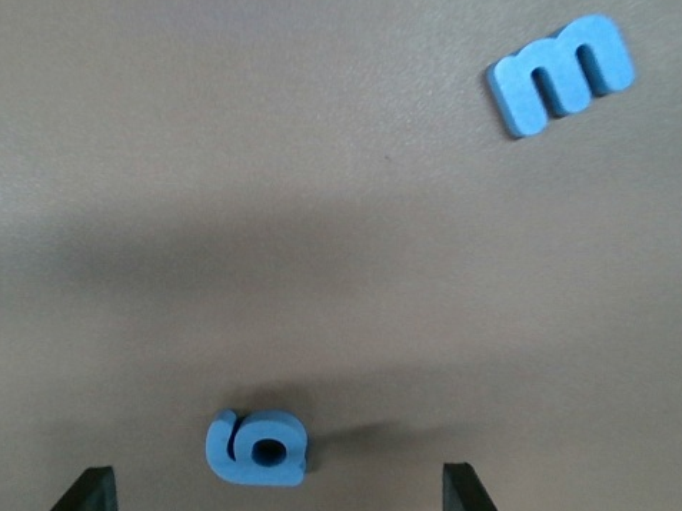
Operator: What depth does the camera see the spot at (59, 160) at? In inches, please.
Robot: 6.6 inches
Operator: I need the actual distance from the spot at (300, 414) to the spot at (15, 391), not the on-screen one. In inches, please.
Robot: 3.8 inches
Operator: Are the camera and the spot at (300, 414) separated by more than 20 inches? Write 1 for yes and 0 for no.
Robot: 0
